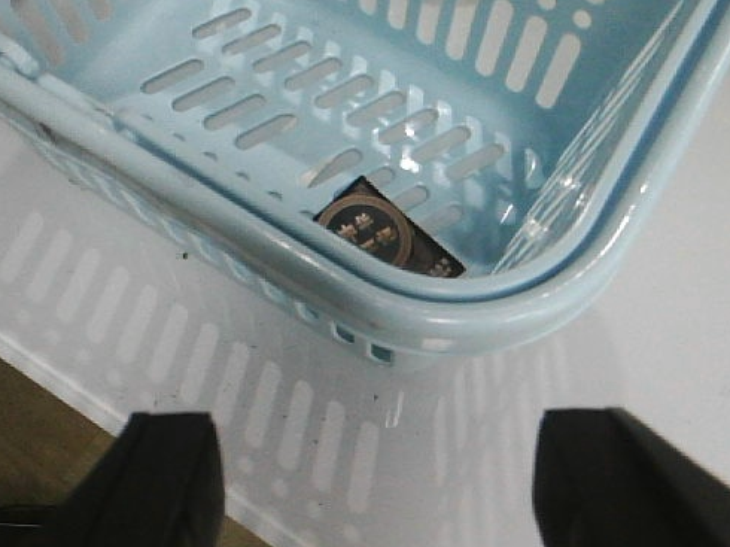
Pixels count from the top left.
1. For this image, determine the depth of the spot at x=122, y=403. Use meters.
0.362
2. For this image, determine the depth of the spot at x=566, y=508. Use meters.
0.100
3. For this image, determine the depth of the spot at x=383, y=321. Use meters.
0.192
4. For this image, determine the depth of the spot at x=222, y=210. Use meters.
0.197
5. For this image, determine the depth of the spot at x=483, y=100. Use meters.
0.419
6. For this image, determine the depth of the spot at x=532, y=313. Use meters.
0.190
